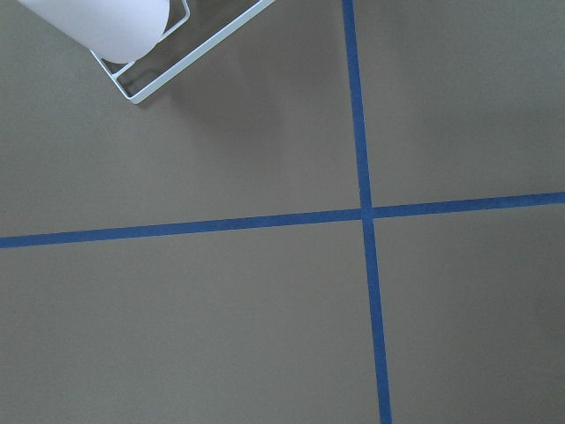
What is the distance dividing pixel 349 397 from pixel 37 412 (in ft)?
0.940

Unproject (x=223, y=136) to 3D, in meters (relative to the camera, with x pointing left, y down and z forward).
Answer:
(0.055, -0.072, 0.379)

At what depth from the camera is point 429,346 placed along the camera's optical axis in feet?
1.176

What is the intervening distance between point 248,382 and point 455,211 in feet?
0.782

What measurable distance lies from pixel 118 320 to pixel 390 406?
0.255m

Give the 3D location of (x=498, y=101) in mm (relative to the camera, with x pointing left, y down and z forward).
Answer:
(-192, -101, 366)

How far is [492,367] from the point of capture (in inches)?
13.94

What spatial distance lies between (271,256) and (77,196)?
0.627 feet

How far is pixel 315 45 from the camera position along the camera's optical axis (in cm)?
37.8

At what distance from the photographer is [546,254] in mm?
356

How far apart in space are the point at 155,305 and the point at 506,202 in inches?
12.85

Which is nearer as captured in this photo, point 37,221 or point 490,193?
point 490,193

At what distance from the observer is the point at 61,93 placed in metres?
0.391

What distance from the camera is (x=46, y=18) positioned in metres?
0.251

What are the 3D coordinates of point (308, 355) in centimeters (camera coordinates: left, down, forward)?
(-2.3, 12.5, 36.4)

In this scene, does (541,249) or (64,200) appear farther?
(64,200)

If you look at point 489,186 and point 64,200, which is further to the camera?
point 64,200

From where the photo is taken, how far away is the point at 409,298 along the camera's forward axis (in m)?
0.362

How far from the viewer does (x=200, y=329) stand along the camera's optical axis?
37.2 cm

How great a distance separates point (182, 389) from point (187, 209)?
0.162m

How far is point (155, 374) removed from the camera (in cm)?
37.2
